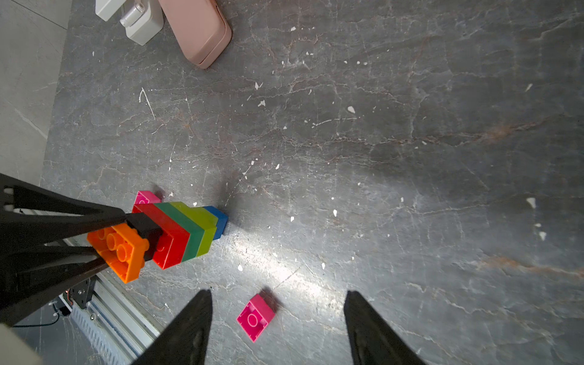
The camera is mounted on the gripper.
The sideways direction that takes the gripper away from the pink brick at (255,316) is right.
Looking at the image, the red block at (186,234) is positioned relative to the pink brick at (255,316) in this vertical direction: up.
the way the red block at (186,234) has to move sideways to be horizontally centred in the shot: right.
